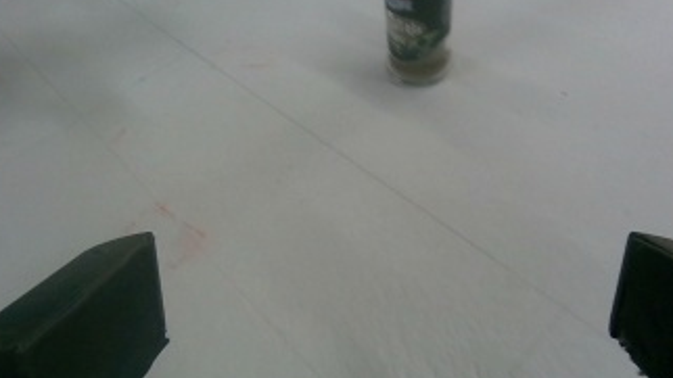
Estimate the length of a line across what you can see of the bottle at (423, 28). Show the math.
Physical size ≈ 3.5 cm
Opposite edges: (387, 28), (450, 28)
Size in pixels = 450 − 387 = 63 px
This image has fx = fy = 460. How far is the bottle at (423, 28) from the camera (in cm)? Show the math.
Distance = focal length × physical size / size in pixels = 460 × 3.5 / 63 = 25.6 cm
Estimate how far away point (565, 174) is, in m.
0.231
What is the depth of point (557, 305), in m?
0.193
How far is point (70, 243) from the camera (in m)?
0.249
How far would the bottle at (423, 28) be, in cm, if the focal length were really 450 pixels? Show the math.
Distance = focal length × physical size / size in pixels = 450 × 3.5 / 63 = 25.0 cm
